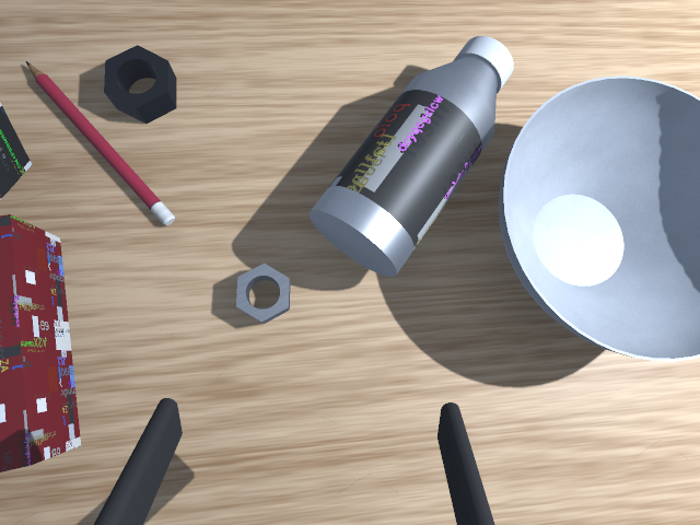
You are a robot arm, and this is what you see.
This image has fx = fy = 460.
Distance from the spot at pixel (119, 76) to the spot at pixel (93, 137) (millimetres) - 36 millimetres
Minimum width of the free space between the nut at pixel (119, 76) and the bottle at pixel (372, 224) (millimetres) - 101 millimetres
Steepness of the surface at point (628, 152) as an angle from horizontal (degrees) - 48 degrees
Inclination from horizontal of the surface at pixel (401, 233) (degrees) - 40 degrees
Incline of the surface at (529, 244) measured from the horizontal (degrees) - 39 degrees
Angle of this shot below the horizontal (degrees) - 77 degrees
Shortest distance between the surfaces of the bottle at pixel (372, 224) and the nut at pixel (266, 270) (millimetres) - 30 millimetres
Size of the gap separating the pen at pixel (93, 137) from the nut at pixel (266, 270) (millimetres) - 48 millimetres
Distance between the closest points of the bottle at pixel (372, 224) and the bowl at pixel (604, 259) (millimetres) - 14 millimetres
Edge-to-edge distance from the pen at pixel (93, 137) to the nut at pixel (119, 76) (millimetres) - 16 millimetres
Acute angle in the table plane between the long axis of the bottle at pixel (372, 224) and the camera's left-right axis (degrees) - 55 degrees
